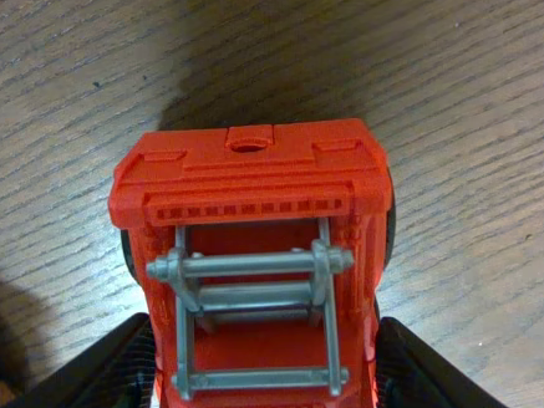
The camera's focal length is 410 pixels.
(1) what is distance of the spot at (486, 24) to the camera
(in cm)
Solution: Around 10.2 centimetres.
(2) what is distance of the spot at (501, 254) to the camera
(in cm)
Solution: Around 13.0 centimetres.
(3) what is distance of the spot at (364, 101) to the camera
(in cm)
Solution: Around 10.9 centimetres.
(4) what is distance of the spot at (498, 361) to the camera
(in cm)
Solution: Around 14.9 centimetres.
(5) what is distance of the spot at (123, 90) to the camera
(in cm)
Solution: Around 10.6 centimetres.
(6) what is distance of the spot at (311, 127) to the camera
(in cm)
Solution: Around 9.2 centimetres.
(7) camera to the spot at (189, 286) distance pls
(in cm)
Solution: Roughly 7.6 centimetres from the viewpoint.
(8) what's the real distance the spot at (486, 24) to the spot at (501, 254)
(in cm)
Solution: I get 7.0 centimetres.
